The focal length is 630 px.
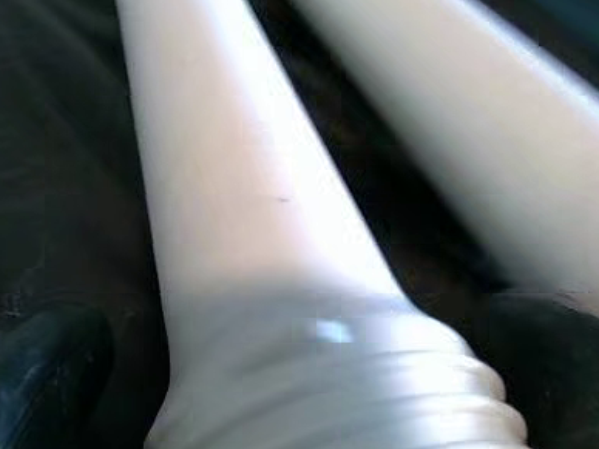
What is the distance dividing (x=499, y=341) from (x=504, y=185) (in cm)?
4.3

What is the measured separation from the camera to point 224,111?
11.8 cm

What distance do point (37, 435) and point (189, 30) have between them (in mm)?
100

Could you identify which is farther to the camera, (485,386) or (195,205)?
(195,205)

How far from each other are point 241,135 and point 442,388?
0.061 m

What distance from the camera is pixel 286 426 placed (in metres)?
0.065

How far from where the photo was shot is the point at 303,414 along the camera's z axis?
0.217 feet

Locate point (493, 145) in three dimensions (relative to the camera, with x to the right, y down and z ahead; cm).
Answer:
(3.9, -1.6, 13.1)

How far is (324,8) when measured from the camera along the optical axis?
179 millimetres

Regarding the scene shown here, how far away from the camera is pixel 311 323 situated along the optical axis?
0.252 feet

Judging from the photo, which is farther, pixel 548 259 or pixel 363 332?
pixel 548 259

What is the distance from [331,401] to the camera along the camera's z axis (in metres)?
0.067

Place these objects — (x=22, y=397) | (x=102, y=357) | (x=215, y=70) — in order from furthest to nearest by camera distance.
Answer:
(x=215, y=70), (x=102, y=357), (x=22, y=397)

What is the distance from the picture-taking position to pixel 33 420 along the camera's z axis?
6.7cm

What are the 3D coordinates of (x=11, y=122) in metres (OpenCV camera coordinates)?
(-0.074, -0.026, 0.156)

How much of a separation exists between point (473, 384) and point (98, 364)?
2.04 inches

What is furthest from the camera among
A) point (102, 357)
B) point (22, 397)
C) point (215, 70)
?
point (215, 70)

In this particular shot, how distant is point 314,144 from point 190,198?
0.027m

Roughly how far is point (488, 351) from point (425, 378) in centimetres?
2.6

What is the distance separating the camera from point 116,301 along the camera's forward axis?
0.120 metres

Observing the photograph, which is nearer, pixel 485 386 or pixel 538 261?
pixel 485 386

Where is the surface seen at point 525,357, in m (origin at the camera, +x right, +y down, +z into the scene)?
(0.030, 0.018, 0.085)

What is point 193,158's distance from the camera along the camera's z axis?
113 mm
